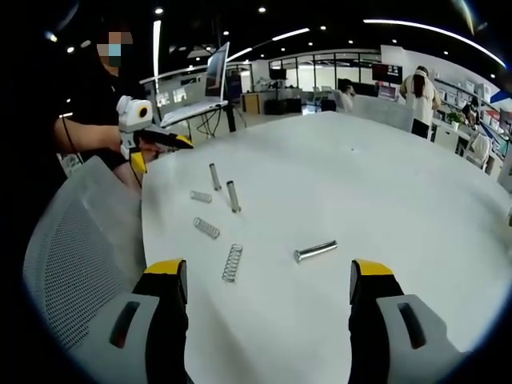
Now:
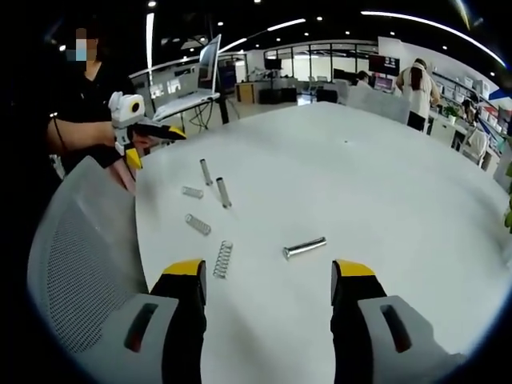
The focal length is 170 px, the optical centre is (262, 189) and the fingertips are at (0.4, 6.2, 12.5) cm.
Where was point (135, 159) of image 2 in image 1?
[140, 163]
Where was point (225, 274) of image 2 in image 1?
[234, 278]
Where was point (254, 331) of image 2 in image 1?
[264, 333]
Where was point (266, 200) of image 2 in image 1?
[276, 205]
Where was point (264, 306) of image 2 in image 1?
[275, 309]
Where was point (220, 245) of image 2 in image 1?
[230, 248]
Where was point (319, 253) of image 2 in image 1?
[330, 256]
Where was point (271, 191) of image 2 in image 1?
[280, 196]
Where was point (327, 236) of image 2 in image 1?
[337, 239]
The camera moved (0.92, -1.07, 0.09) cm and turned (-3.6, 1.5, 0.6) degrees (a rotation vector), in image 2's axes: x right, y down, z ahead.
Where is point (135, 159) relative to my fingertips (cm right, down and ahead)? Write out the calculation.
Match in image 1: (140, 163)
Lens distortion: too large to triangulate
Depth by eye ~ 21.8 cm
Right of the camera ~ -20.8 cm
Down from the camera ~ -4.9 cm
From the fingertips = (right, down, depth) - fingertips = (-20.8, -4.9, 21.8) - (0.4, 6.2, 12.5) = (-21.2, -11.1, 9.3) cm
Between the fingers? no
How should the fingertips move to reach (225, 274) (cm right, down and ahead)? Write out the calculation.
Match in image 1: (234, 278)
Lens distortion: too large to triangulate
Depth by eye ~ 19.6 cm
Right of the camera ~ -4.8 cm
Down from the camera ~ 11.0 cm
From the fingertips = (right, down, depth) - fingertips = (-4.8, 11.0, 19.6) - (0.4, 6.2, 12.5) = (-5.2, 4.8, 7.1) cm
Between the fingers? no
